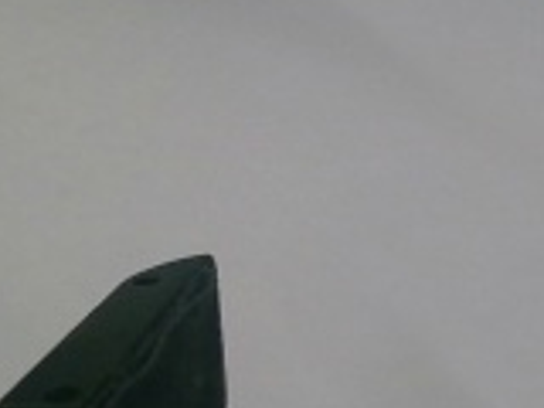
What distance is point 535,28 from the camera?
0.358 m

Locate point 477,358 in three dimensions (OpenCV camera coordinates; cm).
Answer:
(5.6, 4.2, 19.3)

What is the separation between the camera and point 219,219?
214 mm

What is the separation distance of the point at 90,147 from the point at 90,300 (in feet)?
0.186

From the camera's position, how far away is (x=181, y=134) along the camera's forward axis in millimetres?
238

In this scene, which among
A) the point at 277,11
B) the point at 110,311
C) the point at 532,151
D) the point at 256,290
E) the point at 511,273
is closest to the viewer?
the point at 110,311

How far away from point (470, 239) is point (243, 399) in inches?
3.78

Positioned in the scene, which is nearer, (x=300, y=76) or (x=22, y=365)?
(x=22, y=365)

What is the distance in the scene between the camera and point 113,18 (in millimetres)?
278

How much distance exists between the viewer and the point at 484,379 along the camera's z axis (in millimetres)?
187

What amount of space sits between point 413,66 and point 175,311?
237 millimetres

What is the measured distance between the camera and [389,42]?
312 millimetres

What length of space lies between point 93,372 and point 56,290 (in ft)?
0.384

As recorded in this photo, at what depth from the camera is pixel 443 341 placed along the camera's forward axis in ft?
0.640

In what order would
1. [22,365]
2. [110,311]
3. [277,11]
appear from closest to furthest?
[110,311], [22,365], [277,11]

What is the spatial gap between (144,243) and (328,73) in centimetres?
11.4

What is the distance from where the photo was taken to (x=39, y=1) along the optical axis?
0.903 feet

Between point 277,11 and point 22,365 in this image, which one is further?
point 277,11

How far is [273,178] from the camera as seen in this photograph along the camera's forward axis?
23.2 cm

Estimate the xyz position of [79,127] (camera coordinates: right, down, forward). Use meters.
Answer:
(-0.054, -0.022, 0.230)

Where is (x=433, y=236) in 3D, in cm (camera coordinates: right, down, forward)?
(5.1, 1.0, 22.6)

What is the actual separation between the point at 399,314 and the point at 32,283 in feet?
0.299
